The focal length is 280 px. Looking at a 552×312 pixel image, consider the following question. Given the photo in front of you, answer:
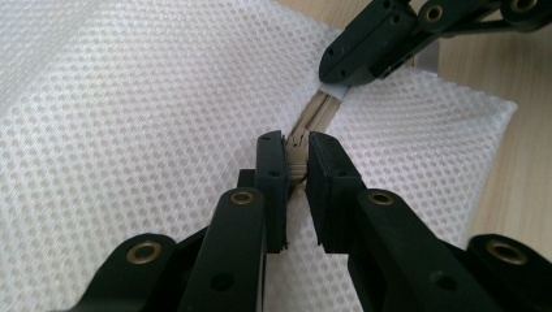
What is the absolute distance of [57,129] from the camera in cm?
11.0

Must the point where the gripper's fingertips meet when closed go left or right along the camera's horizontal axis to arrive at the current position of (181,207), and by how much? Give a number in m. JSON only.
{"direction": "left", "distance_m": 0.046}

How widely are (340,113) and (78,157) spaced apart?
0.11 m

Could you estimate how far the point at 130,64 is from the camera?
12.3 centimetres

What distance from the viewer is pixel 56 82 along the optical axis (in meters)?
0.12

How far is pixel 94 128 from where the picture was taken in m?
0.11

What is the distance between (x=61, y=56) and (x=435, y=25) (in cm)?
14.6

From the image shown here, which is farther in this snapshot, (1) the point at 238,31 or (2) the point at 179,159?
(1) the point at 238,31

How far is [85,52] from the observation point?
4.76 inches

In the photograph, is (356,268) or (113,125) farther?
(113,125)

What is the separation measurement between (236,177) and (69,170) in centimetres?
6.3

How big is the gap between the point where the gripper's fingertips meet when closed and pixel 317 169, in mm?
27

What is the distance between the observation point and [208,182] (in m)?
0.11

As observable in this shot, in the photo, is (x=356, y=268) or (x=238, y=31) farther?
(x=238, y=31)

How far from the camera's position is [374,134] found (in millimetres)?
131

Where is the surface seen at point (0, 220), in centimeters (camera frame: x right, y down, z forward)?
(-9.5, 2.2, 9.7)

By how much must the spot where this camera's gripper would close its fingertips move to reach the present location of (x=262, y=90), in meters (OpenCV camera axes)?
(-0.016, -0.032, 0.018)

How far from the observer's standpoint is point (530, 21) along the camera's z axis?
0.08 meters

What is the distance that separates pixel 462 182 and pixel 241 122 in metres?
0.10

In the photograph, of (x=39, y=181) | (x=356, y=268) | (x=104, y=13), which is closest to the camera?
(x=356, y=268)

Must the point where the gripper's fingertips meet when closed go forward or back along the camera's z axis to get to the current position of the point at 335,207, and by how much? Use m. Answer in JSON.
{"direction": "back", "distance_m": 0.036}

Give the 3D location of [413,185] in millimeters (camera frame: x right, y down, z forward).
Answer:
(61, 13, 124)

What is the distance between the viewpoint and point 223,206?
0.218 ft

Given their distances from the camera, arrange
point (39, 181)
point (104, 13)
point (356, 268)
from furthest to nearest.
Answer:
point (104, 13) > point (39, 181) > point (356, 268)

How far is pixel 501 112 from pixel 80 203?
19.2 centimetres

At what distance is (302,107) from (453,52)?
9.6 centimetres

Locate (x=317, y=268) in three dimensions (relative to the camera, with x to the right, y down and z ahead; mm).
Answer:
(16, 44, 109)
